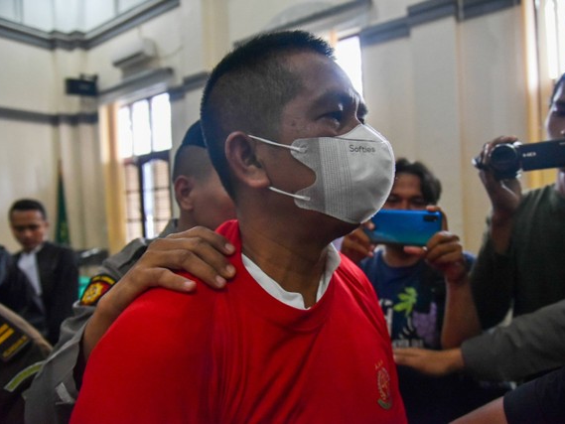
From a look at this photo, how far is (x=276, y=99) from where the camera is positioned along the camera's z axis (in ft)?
2.69

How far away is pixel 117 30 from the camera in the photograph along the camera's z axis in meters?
6.23

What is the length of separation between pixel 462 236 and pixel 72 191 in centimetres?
573

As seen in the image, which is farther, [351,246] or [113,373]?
[351,246]

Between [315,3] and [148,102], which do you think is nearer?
[315,3]

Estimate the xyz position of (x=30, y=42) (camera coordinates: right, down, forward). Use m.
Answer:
(-3.69, -2.48, 6.44)

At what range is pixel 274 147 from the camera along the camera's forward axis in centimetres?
83

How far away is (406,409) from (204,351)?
38.2 inches

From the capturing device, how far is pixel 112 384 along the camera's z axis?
0.61 metres

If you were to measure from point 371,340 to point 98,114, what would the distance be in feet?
21.5

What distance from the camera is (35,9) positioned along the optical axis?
21.1 feet

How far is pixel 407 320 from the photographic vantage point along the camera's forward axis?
1.50 meters

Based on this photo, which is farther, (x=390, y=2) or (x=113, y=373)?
(x=390, y=2)

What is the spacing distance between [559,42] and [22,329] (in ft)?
11.2

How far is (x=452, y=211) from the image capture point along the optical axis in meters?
3.37

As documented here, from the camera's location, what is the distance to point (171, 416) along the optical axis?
2.01 feet

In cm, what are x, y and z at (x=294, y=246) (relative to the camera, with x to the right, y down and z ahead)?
(2, 7, 85)

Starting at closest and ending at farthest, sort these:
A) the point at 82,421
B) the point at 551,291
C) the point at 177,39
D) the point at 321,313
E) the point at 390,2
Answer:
1. the point at 82,421
2. the point at 321,313
3. the point at 551,291
4. the point at 390,2
5. the point at 177,39

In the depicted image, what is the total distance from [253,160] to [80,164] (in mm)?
6734

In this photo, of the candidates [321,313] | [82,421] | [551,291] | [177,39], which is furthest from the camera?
[177,39]

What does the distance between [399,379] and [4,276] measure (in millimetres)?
2349

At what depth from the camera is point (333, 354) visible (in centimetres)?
81

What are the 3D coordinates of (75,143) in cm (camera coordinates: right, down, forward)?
(-318, -106, 680)
